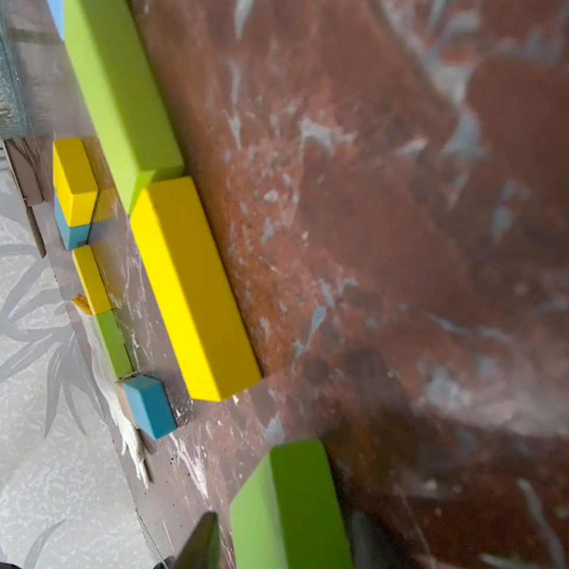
How much should the hand move in the plane perpendicular to the gripper's axis to point right at the light green block @ (102, 39)?
1) left 5.2 centimeters and down 9.9 centimeters
2) right 5.2 centimeters and up 9.9 centimeters
3) left 5.2 centimeters and up 9.9 centimeters
4) right 5.2 centimeters and down 9.9 centimeters
3
How much should the hand move in the plane perpendicular to the gripper's axis to point right at the yellow block @ (193, 292)?
1) right 2.6 centimeters and up 4.0 centimeters
2) left 2.6 centimeters and up 4.0 centimeters
3) right 2.6 centimeters and down 4.0 centimeters
4) left 2.6 centimeters and down 4.0 centimeters
2
Still short of the yellow block @ (193, 292) after the jaws advance 8 centimeters straight ahead?
1) No
2) Yes
1
Please say distance from gripper finger tip until the small green block @ (106, 319).
1) 38.6 centimeters
2) 12.1 centimeters
3) 17.8 centimeters
4) 26.2 centimeters
4
